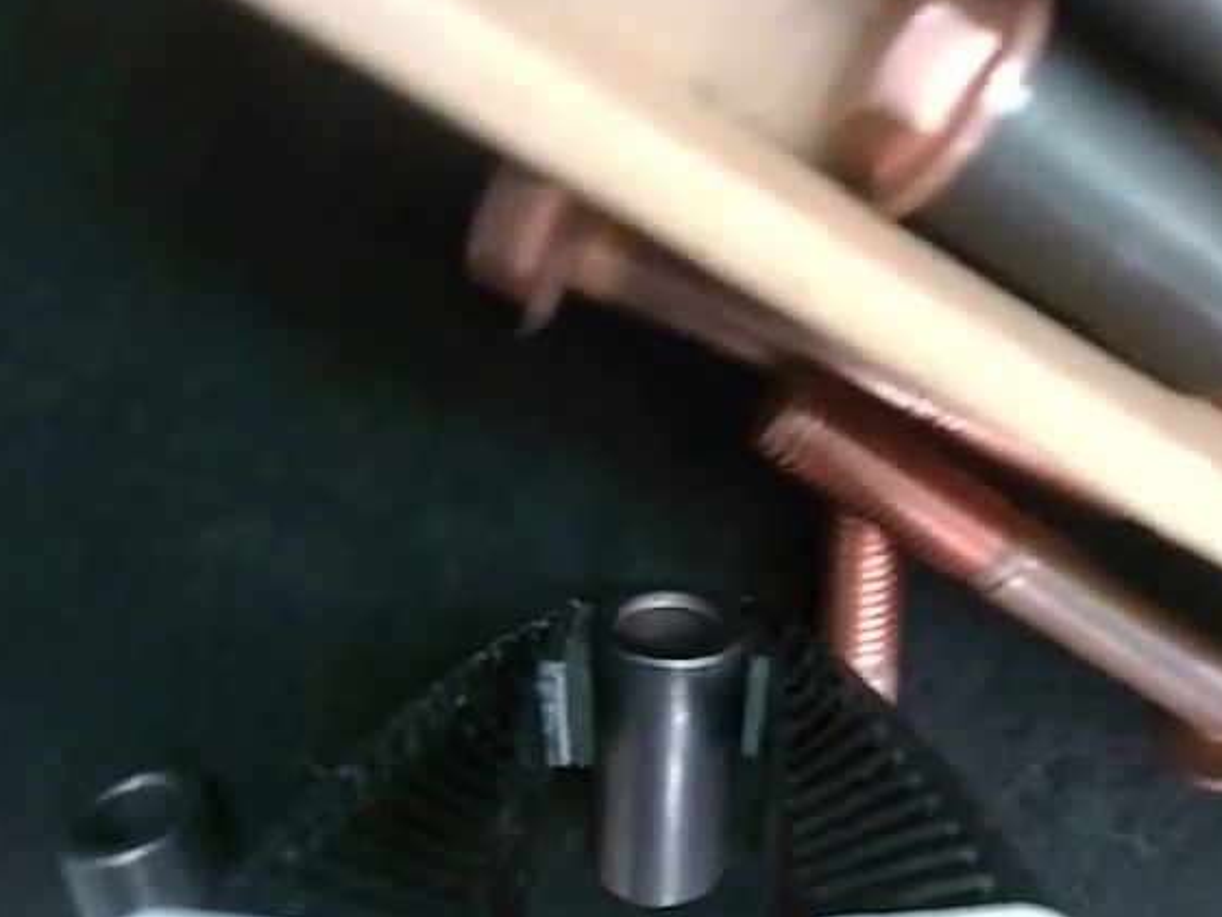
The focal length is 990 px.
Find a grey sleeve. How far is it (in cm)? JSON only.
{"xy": [669, 743], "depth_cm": 11.2}
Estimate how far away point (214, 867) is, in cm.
13.5
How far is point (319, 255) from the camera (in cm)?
11.0
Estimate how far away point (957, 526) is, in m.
0.104
